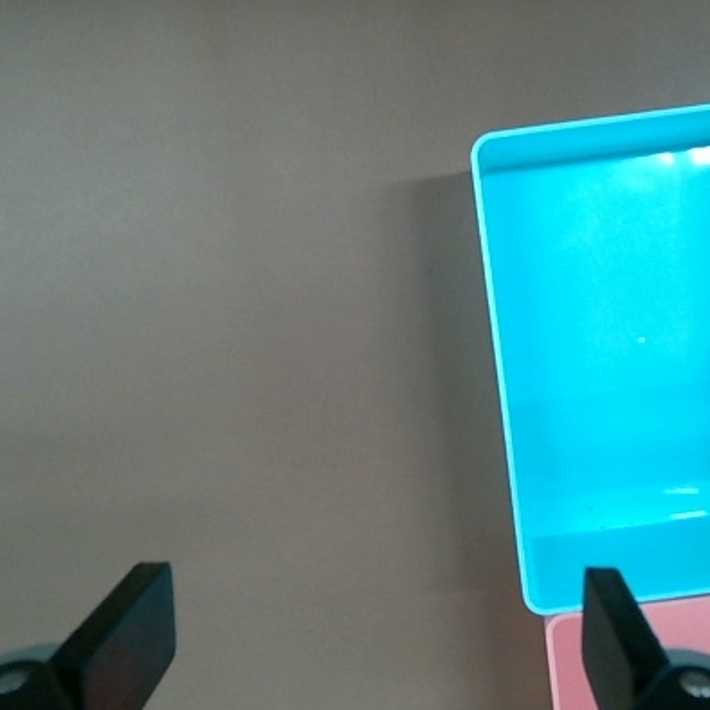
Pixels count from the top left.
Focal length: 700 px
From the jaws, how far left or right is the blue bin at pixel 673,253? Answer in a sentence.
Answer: With respect to the gripper tips, the lateral displacement of the blue bin at pixel 673,253 is 7.9 inches right.
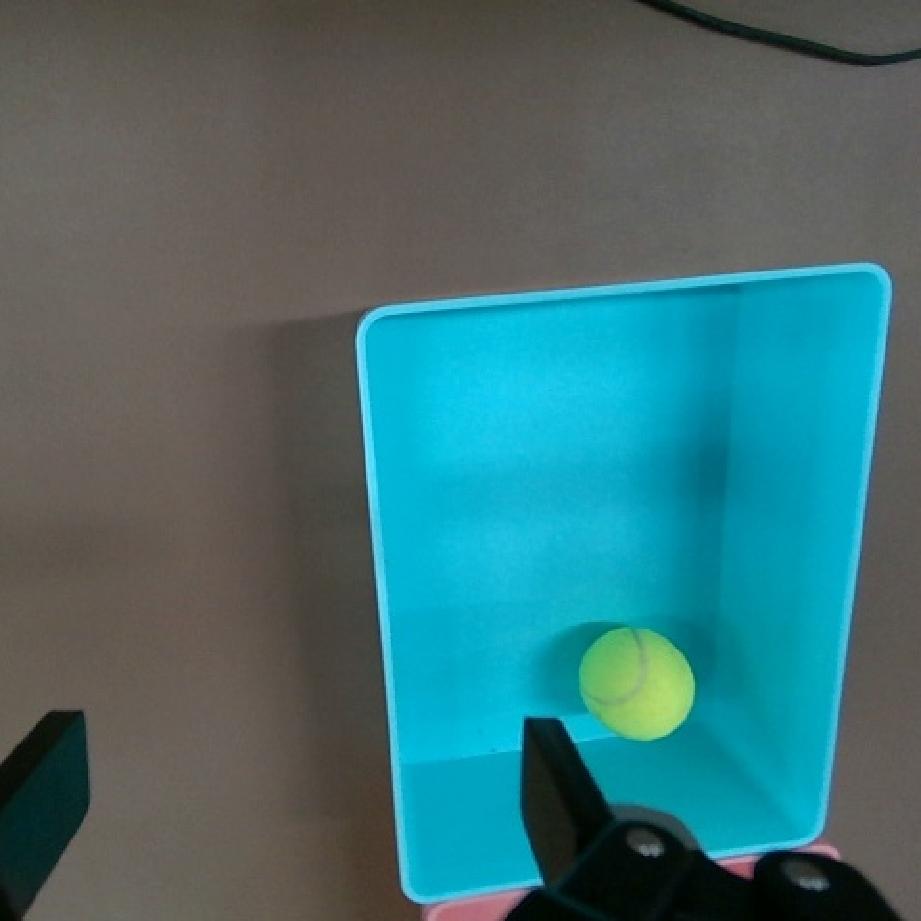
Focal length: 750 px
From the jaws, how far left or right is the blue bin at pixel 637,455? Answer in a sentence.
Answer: With respect to the gripper tips, the lateral displacement of the blue bin at pixel 637,455 is 7.2 inches right.
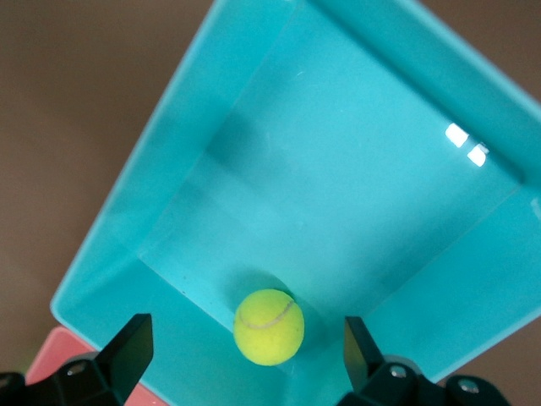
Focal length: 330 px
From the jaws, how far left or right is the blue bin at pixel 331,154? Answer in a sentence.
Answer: With respect to the gripper tips, the lateral displacement of the blue bin at pixel 331,154 is 2.4 inches right.
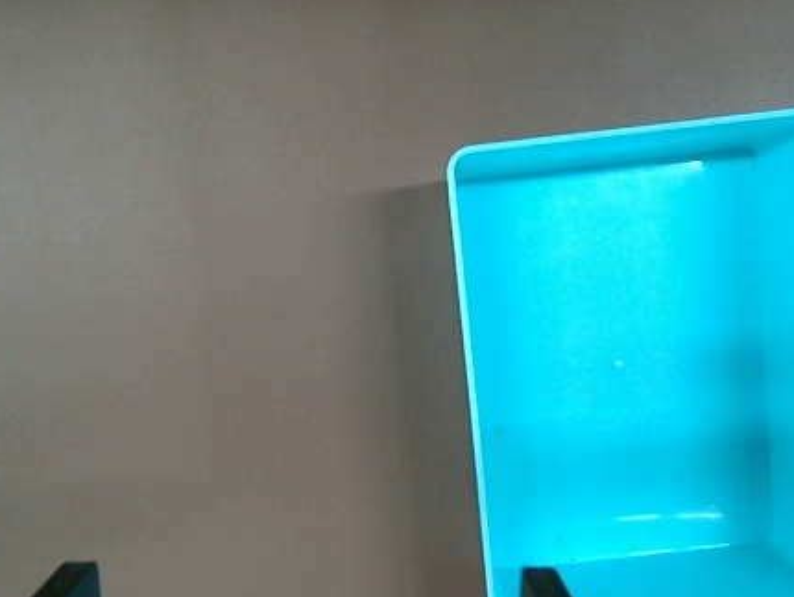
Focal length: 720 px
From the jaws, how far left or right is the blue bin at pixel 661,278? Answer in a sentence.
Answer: With respect to the gripper tips, the lateral displacement of the blue bin at pixel 661,278 is 9.1 inches right.
